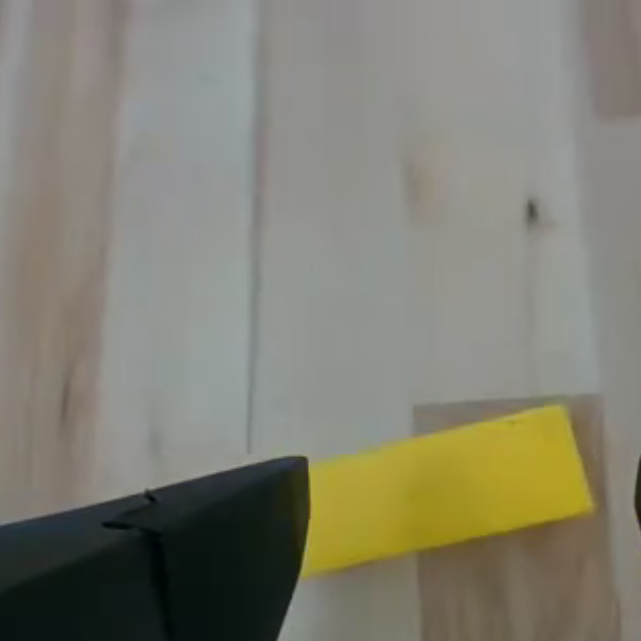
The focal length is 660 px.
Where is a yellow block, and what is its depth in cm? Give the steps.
Location: (447, 487)
Edges: (423, 434), (449, 544)
Size in pixels = √((449 - 423)² + (544 - 434)²) = 113 px
Real size ≈ 2.7 cm
Depth = focal length × real size / size in pixels = 660 × 2.7 / 113 = 15.8 cm
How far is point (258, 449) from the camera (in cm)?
17.0
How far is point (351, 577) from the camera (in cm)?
16.0
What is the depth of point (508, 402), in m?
0.163
